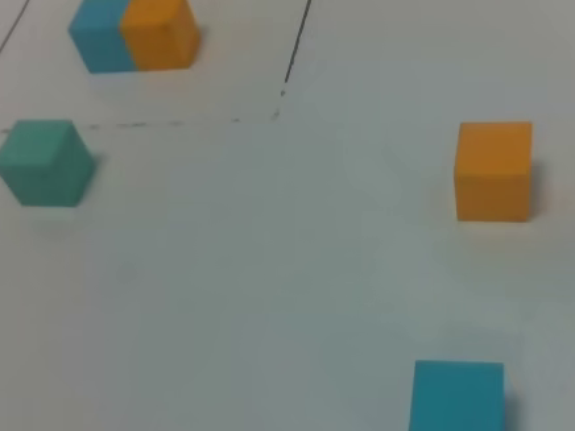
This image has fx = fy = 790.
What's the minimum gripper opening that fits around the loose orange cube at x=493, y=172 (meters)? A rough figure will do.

The loose orange cube at x=493, y=172: about 0.04 m.

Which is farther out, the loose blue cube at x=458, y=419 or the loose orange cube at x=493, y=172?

Farther: the loose orange cube

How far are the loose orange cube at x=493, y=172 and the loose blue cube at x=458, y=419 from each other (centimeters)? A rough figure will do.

Around 15 cm.

